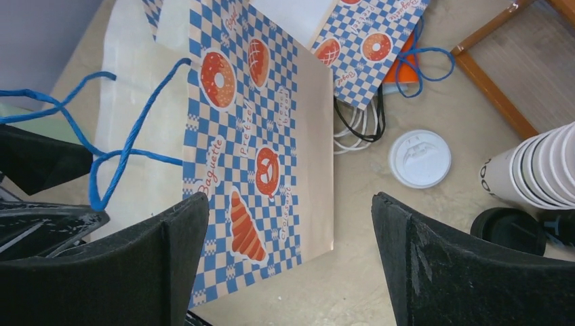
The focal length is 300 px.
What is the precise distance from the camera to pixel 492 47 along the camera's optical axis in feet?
1.54

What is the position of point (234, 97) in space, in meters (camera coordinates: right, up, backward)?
(-0.052, 0.063, -0.262)

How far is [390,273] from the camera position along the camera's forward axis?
0.402 ft

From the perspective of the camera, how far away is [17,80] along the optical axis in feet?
1.82

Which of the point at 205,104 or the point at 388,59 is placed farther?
the point at 388,59

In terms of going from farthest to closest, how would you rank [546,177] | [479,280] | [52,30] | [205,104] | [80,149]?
1. [52,30]
2. [546,177]
3. [80,149]
4. [205,104]
5. [479,280]

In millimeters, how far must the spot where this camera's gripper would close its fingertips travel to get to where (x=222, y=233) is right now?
107

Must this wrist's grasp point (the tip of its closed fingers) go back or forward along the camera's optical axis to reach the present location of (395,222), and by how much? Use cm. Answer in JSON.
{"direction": "back", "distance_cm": 3.4}

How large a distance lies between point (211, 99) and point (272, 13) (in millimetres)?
351

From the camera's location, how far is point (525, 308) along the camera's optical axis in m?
0.06

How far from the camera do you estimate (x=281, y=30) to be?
0.34m

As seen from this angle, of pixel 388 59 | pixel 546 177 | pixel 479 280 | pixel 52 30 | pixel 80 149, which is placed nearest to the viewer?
pixel 479 280

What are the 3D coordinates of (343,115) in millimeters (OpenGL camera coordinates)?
(83, 87, -489)

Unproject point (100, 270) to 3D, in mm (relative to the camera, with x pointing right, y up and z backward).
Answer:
(-44, -23, -66)

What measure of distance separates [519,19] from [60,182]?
0.66 metres

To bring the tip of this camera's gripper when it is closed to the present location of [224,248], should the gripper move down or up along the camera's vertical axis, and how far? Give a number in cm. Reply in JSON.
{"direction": "down", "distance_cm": 4.9}

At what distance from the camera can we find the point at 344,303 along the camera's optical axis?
462 millimetres

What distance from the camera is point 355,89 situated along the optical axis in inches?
18.15

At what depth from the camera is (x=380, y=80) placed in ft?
1.50

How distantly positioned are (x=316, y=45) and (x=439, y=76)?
20.6 centimetres

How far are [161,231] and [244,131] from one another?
18.3 centimetres

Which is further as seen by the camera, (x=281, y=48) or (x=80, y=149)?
(x=281, y=48)

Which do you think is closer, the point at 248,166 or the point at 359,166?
the point at 248,166

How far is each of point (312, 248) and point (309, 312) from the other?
0.15 meters

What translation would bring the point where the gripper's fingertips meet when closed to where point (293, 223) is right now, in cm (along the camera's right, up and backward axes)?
(0.2, -5.0, -19.4)

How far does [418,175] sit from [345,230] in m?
0.14

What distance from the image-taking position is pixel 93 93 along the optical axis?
0.56 metres
